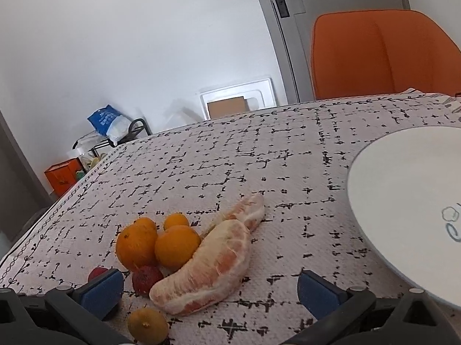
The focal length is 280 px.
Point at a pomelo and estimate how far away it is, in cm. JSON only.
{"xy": [206, 270], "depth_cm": 18.4}
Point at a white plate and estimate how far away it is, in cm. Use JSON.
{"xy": [397, 197], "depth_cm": 18.3}
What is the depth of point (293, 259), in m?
0.191
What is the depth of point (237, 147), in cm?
36.3
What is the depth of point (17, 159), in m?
2.241
